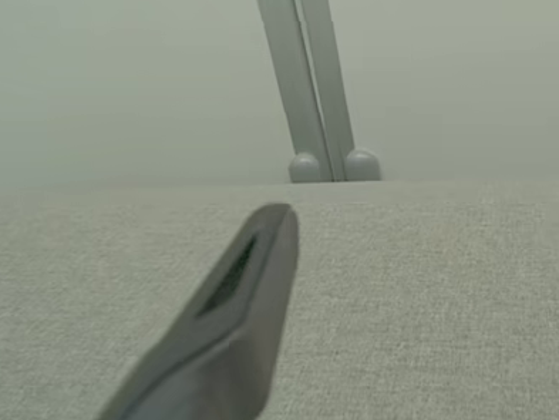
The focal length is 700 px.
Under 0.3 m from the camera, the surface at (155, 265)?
No

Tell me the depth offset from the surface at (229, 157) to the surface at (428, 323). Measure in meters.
-0.555

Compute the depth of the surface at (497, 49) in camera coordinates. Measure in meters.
0.706

